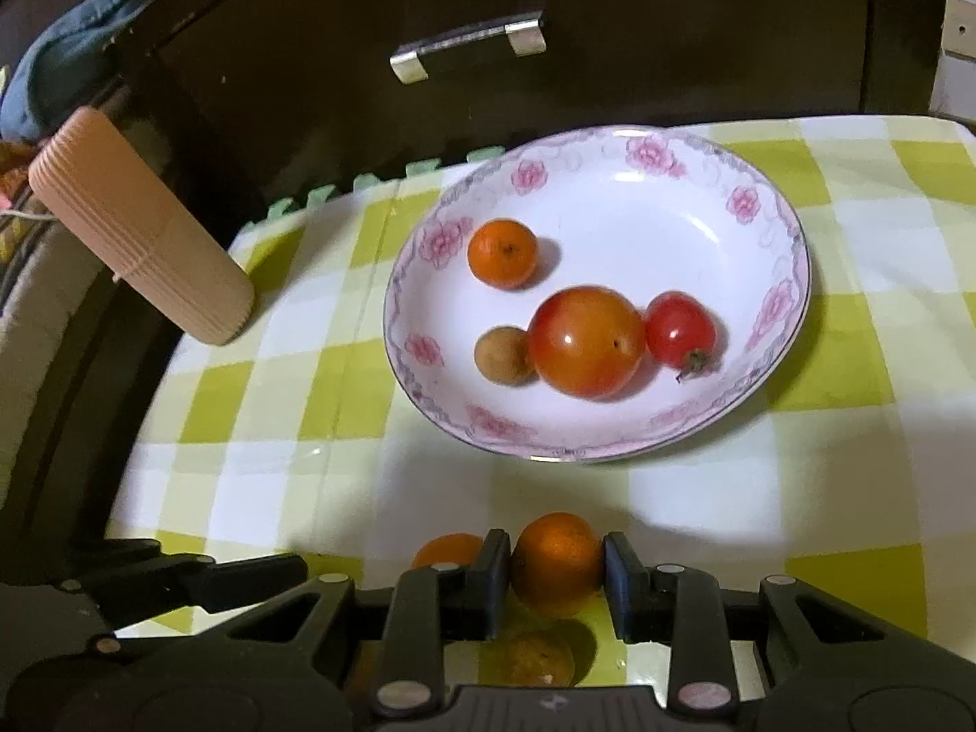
Q: When passing the metal handle at (x=469, y=48) over to the small red tomato at (x=679, y=329), does the object travel rightward in the photo?
(A) yes (B) no
A: (A) yes
Q: If two balls were rolled at equal speed straight from the camera, one to the metal handle at (x=469, y=48) and one to the orange fruit at (x=557, y=562), which object would be hit later, the metal handle at (x=469, y=48) or the orange fruit at (x=557, y=562)?
(A) the metal handle (B) the orange fruit
A: (A) the metal handle
Q: If you rotated this photo by 180 degrees, would the orange fruit at (x=557, y=562) be the lower of the two, compared with the big smooth tomato at (x=587, y=342)?
(A) no (B) yes
A: (A) no
Q: If the small red tomato at (x=679, y=329) and the dull tan round fruit at (x=503, y=355) were swept leftward together in the camera's view, which of the dull tan round fruit at (x=503, y=355) or the small red tomato at (x=679, y=329) would be at the back, liable to be bumped from behind?
(A) the dull tan round fruit (B) the small red tomato
A: (B) the small red tomato
